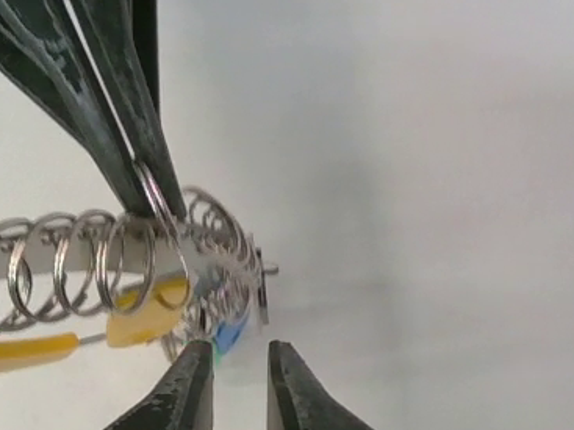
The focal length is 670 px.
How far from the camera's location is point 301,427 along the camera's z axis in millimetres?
93

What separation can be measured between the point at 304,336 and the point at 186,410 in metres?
0.252

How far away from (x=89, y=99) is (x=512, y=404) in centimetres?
29.5

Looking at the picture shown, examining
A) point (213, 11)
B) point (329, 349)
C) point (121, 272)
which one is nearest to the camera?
point (121, 272)

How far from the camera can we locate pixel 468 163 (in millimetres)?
399

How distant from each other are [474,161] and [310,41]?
118 mm

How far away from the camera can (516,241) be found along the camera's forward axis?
15.29 inches

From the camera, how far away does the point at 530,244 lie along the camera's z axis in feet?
1.278

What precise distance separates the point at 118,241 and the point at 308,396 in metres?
0.059

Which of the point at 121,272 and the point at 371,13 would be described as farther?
the point at 371,13

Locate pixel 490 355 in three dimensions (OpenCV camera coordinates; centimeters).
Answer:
(10.9, 7.6, 36.3)

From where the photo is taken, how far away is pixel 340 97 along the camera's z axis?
397mm

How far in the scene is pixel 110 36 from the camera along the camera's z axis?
14.1 centimetres

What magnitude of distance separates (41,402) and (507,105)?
31.2cm

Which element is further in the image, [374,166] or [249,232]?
[374,166]

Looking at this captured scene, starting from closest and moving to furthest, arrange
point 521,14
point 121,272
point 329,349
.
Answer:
point 121,272 < point 329,349 < point 521,14

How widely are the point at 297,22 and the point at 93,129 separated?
0.285 meters

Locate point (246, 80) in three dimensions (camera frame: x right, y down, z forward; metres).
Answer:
(-0.024, -0.075, 0.390)

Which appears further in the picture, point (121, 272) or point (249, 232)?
point (249, 232)

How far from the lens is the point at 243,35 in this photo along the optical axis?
399 mm

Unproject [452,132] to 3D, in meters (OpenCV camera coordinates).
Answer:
(0.096, -0.047, 0.404)

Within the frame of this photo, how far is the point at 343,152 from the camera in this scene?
0.386 meters

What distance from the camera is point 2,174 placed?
34.6cm
